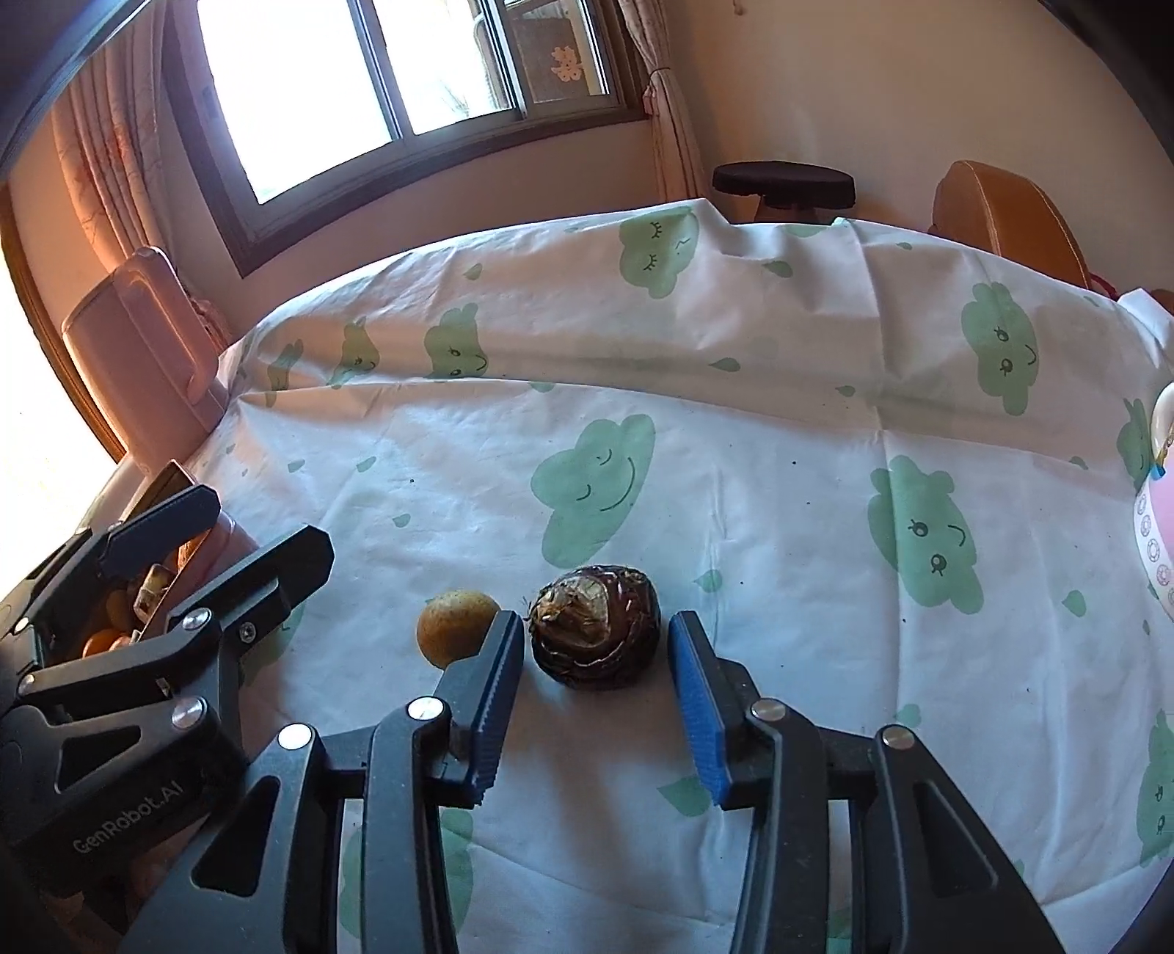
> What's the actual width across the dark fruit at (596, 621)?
1.4 inches
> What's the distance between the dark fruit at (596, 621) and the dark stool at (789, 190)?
72.3 inches
